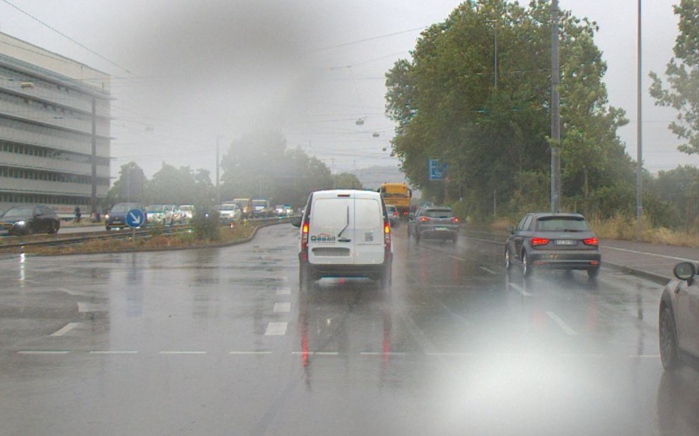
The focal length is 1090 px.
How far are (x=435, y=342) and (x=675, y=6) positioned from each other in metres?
27.6

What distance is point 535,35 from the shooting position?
6746 cm

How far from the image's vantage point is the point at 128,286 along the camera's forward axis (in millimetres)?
35109

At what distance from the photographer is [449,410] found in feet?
27.5

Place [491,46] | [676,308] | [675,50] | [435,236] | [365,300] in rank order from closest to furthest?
[676,308], [365,300], [675,50], [435,236], [491,46]

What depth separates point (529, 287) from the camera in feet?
67.8

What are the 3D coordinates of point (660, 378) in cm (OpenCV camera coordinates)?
(287, 142, 989)

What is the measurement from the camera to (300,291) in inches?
775

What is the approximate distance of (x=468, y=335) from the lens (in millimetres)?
13233

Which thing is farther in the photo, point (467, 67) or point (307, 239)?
point (467, 67)

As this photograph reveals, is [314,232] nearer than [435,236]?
Yes

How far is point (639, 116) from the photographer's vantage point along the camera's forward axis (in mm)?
39392

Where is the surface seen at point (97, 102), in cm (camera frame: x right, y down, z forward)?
(-777, -342, 3479)

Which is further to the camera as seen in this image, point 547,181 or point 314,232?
point 547,181

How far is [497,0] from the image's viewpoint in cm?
7070

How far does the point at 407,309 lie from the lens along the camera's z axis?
16752 mm

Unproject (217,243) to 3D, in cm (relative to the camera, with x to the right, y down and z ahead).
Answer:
(-446, 85, 3779)

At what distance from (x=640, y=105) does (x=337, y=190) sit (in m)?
22.6

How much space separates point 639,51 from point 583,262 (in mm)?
18661

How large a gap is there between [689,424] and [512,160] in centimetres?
5655

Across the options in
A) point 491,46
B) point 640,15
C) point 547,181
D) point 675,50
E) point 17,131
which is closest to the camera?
point 17,131

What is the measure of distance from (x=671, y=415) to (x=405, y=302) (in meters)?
9.89

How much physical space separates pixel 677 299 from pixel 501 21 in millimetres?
63402
